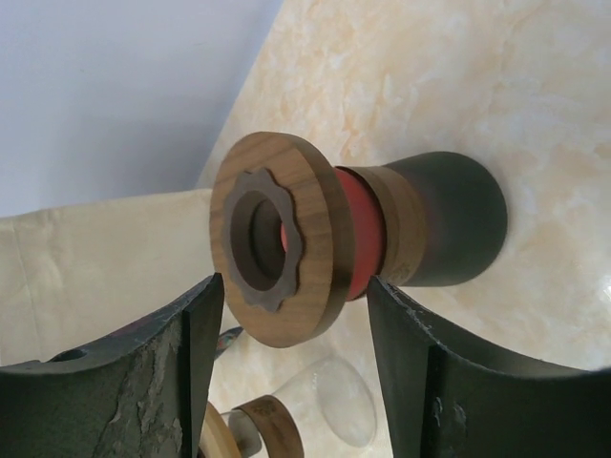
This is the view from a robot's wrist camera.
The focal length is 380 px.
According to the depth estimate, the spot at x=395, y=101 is 27.8 cm from the camera.
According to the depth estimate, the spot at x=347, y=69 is 31.2 cm from the camera.
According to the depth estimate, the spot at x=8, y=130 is 38.2 cm from the camera.
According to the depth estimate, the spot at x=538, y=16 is 20.0 cm from the camera.
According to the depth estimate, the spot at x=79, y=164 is 47.8 cm from the camera.
